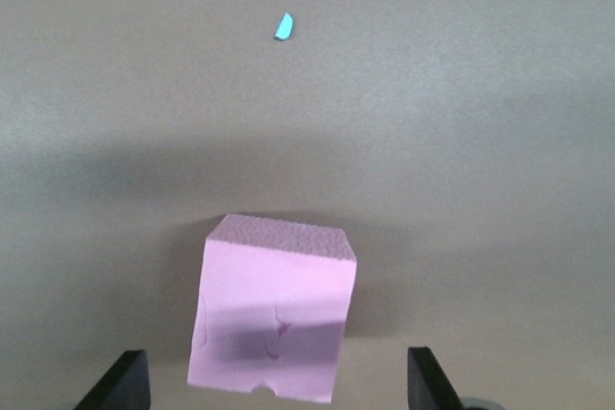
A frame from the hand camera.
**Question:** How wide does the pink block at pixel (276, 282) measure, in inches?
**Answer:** 2.3 inches

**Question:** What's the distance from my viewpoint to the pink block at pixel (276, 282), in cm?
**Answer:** 17.6 centimeters

